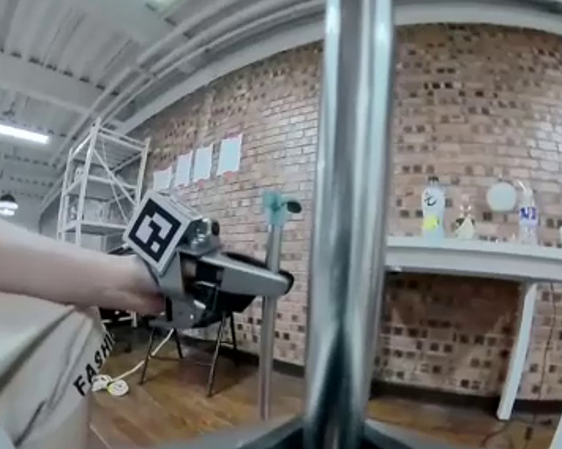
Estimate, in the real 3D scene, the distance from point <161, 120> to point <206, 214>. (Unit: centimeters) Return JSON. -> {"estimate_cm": 155.5}
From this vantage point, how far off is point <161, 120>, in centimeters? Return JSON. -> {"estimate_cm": 270.0}
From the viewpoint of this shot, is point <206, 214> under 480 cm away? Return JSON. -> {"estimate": true}
